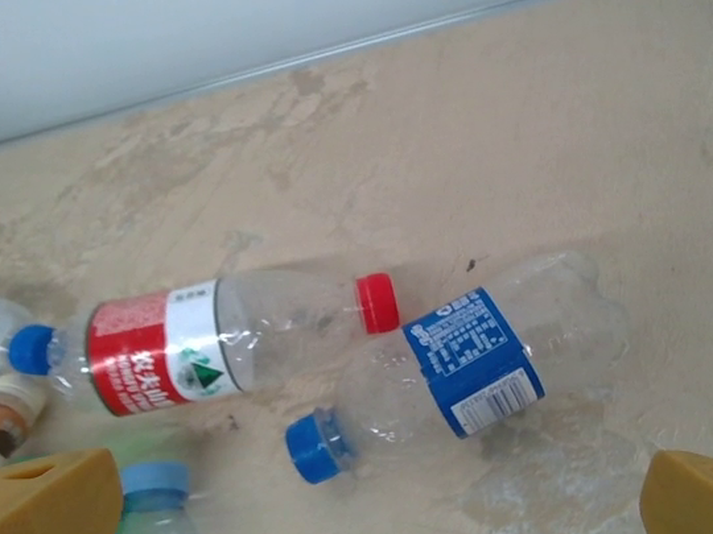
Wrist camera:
### If the blue-labelled bottle seen at (485, 363) is to end up where the red-capped bottle seen at (221, 343) is now, must it go left or right in the camera view? Format: JSON
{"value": "left"}

### Does the red-capped bottle seen at (221, 343) sit sideways between the blue-labelled bottle seen at (485, 363) and the image's right edge? Format: JSON
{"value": "no"}

